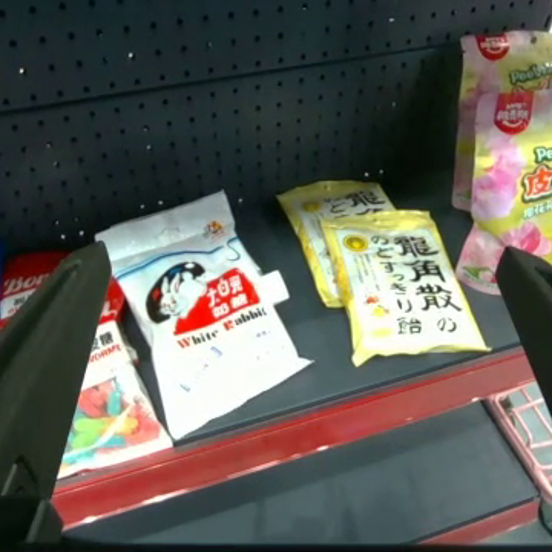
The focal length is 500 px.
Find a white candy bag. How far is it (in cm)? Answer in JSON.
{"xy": [186, 270], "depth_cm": 48.5}
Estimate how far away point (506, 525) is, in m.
0.798
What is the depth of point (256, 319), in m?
0.465
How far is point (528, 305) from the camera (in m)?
0.111
